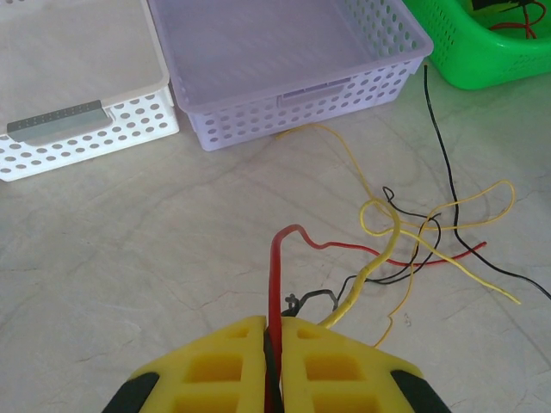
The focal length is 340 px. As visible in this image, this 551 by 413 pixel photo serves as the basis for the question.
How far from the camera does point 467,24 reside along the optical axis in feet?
1.044

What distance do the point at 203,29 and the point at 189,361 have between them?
1.553 feet

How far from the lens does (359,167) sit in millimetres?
365

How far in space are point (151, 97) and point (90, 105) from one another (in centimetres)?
5.2

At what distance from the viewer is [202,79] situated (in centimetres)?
41.3

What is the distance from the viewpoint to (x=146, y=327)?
0.973 feet

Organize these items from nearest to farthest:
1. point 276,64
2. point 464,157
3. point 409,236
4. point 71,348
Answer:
point 71,348 < point 409,236 < point 464,157 < point 276,64

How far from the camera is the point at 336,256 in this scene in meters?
0.324

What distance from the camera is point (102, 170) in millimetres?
362

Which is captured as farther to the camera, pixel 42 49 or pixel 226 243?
pixel 42 49

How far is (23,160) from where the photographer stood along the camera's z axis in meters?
0.330

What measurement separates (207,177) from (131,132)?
3.59 inches

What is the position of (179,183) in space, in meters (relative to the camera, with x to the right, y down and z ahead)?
(-0.096, -0.025, 0.356)

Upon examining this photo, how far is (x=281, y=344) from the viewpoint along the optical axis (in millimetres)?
75

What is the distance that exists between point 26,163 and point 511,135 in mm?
525

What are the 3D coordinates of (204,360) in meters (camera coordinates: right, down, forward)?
(-0.014, 0.033, 0.071)
